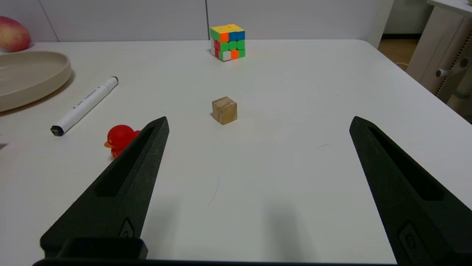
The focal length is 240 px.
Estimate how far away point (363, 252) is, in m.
0.190
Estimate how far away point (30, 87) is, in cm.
35.9
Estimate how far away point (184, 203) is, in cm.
22.8
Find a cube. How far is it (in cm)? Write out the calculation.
Location: (226, 34)
Endpoints: (227, 24), (228, 60)
Size in the image = sqrt((228 - 227)**2 + (60 - 24)**2) = 36 px
Actual size ~ 7.2 cm
Depth = focal length * actual size / size in the image = 240 * 7.2 / 36 = 48.0 cm
